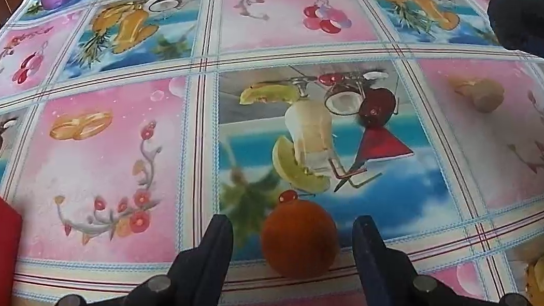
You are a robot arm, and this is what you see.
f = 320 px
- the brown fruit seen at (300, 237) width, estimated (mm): 30
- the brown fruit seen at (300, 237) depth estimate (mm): 117
